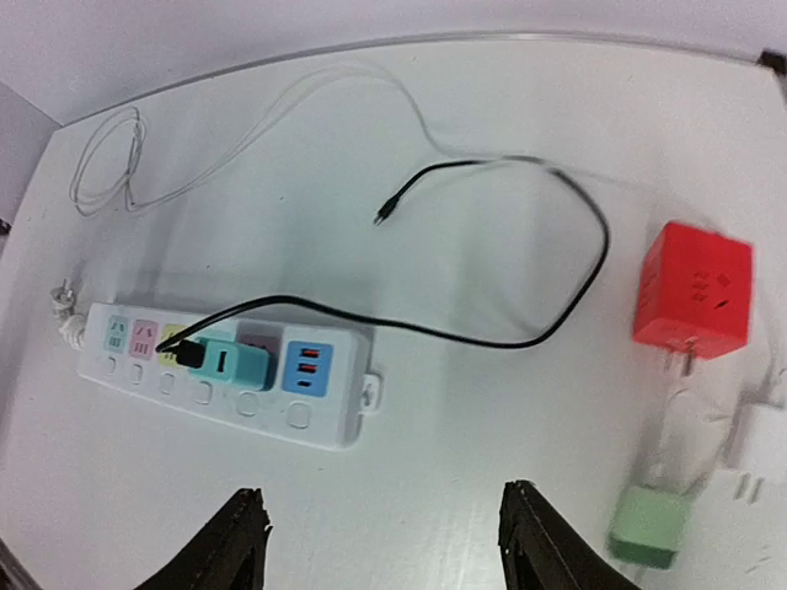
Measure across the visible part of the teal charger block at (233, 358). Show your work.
Real size: about 2.4 cm
Edges: (228, 383), (237, 343)
Size in the image = sqrt((237 - 228)^2 + (383 - 343)^2) = 41 px
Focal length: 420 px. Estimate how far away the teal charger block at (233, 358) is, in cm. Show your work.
Distance from the camera = focal length * real size / size in the image = 420 * 2.4 / 41 = 24.6 cm
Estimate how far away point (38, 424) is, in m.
0.392
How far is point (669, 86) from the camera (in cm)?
27.3
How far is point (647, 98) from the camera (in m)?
0.277
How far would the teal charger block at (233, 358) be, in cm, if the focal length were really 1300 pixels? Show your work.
Distance from the camera = focal length * real size / size in the image = 1300 * 2.4 / 41 = 76.1 cm
